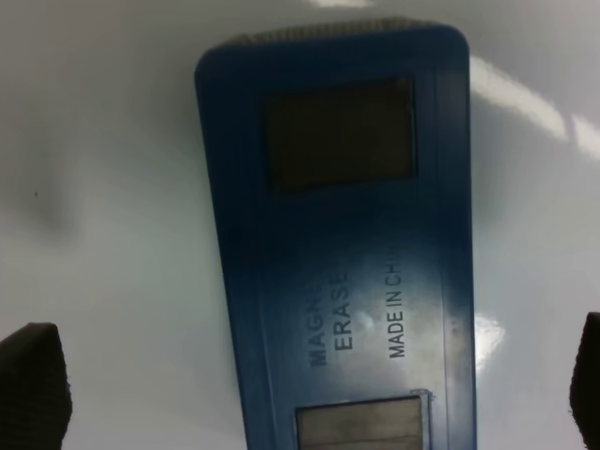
> Estimate, in the real 3D scene, the distance from point x=302, y=47 to point x=243, y=362. Measure in mm.
Around 66 millimetres, point to point.
> At what distance from the camera does point x=298, y=108 appear, in mm?
Somewhere near 116 millimetres.
> How far does the camera sit from point x=263, y=113, in mm?
The depth is 116 millimetres.
> Determine the distance from point x=298, y=108 to point x=577, y=108. Measure in mm.
It's about 71 millimetres.
> What's the distance from my viewpoint to point x=216, y=81, in mm?
Approximately 115 millimetres.
> How far does the camera sit from point x=577, y=108, in mm?
Around 143 millimetres.
